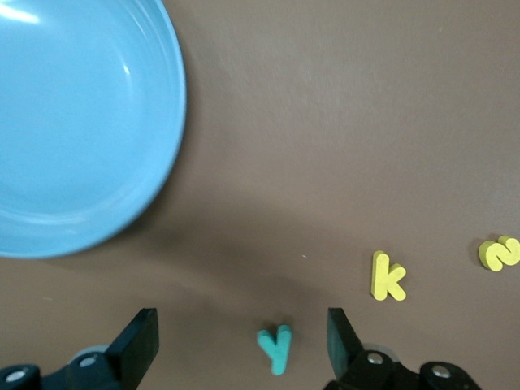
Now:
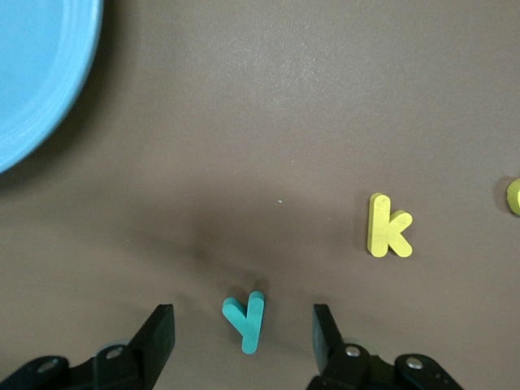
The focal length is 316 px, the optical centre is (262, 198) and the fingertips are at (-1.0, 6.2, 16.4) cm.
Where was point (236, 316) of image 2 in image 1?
[268, 344]
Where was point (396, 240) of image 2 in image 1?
[394, 288]
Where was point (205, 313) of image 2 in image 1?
[243, 342]
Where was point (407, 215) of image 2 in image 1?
[402, 269]
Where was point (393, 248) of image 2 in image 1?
[391, 293]
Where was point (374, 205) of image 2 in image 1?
[376, 260]
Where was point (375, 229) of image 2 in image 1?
[377, 279]
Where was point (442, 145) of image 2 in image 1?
[428, 215]
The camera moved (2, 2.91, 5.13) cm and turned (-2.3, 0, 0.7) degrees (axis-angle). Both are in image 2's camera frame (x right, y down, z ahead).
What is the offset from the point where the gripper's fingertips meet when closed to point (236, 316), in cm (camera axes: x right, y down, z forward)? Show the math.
Same point in image 1: (268, 344)
Lens distortion: small
With the camera's turn undone = (268, 344) rotated by (2.3, 0, -0.7) degrees = (270, 329)
Shift in x = 270 - 236 = 34 px
Pixels from centre = 270 - 262 = 8 px
Depth = (focal length × move right - pixels from centre × move ahead) / shift = (316 × 2 - 8 × 5.13) / 34 = (632 - 41.04) / 34 = 590.96 / 34 = 17.4 cm
Right of the camera = (x - centre x) × depth / focal length = (236 - 262) × 17.4 / 316 = -1.4 cm
Down from the camera = (y - centre y) × depth / focal length = (316 - 198) × 17.4 / 316 = 6.5 cm
From the fingertips = (right, down, depth) - fingertips = (-1.4, 6.5, 17.4) - (-1.0, 6.2, 16.4) = (-0.4, 0.3, 1.0) cm
Between the fingers? maybe
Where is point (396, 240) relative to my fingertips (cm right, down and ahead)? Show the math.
Same point in image 1: (394, 288)
Lens distortion: small
With the camera's turn undone = (394, 288) rotated by (2.3, 0, -0.7) degrees = (394, 273)
Shift in y = 273 - 240 = 33 px
Pixels from centre = 273 - 198 = 75 px
Depth = (focal length × move down - pixels from centre × move ahead) / shift = (316 × 2.91 - 75 × 5.13) / 33 = (919.56 - 384.75) / 33 = 534.81 / 33 = 16.2 cm
Right of the camera = (x - centre x) × depth / focal length = (396 - 262) × 16.2 / 316 = 6.9 cm
Down from the camera = (y - centre y) × depth / focal length = (240 - 198) × 16.2 / 316 = 2.2 cm
From the fingertips = (right, down, depth) - fingertips = (6.9, 2.2, 16.2) - (-1.0, 6.2, 16.4) = (7.9, -4.0, -0.2) cm
Between the fingers? no
